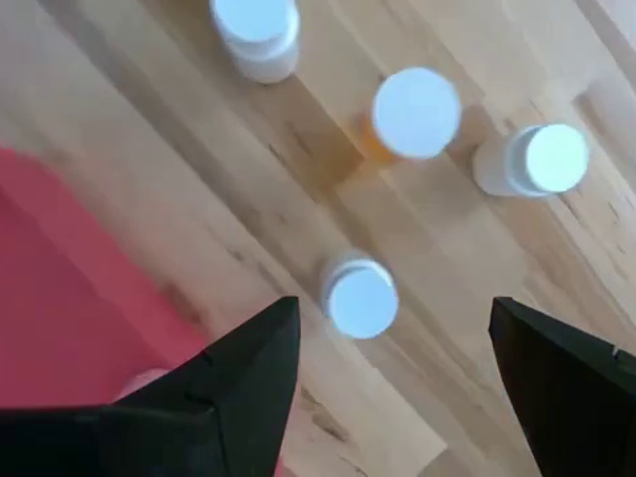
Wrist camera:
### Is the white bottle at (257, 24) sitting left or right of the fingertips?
Left

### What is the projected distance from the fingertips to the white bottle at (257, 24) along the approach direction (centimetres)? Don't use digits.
Thirteen centimetres

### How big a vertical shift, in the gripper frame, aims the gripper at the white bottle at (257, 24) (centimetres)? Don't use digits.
Up eight centimetres

